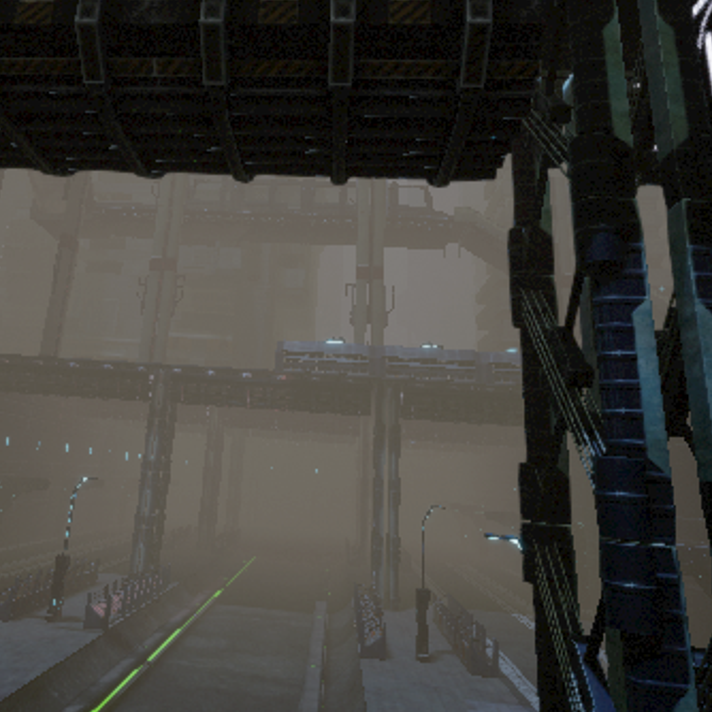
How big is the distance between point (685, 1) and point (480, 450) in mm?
70878

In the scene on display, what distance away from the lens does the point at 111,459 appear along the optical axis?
72.6 metres

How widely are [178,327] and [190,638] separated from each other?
3726 cm

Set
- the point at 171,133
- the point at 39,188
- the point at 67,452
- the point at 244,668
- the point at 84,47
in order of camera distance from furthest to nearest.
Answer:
the point at 67,452, the point at 39,188, the point at 244,668, the point at 171,133, the point at 84,47

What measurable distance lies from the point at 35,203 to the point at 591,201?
58.0 m

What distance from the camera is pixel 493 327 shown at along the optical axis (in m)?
76.5

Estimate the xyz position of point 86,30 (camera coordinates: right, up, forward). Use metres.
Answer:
(-2.81, 3.39, 6.36)

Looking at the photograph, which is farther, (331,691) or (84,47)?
(331,691)

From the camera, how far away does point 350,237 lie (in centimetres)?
5855

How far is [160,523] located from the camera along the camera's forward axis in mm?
42425

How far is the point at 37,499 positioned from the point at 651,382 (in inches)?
2224

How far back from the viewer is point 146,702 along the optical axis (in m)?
24.4

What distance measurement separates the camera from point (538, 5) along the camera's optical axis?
6599 mm

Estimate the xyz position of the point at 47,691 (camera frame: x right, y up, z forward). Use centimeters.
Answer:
(-967, -1016, 2214)

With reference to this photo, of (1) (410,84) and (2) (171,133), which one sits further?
(2) (171,133)

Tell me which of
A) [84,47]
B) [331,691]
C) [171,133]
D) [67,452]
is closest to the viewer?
[84,47]

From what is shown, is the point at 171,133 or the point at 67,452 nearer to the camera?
the point at 171,133

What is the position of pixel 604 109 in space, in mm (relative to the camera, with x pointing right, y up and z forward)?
(2431, 2484, 6825)

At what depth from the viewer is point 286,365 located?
134 feet

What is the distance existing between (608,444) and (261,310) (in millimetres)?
61926

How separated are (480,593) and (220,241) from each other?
3667 centimetres

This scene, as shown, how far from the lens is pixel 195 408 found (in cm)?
6044

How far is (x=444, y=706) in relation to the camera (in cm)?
2394
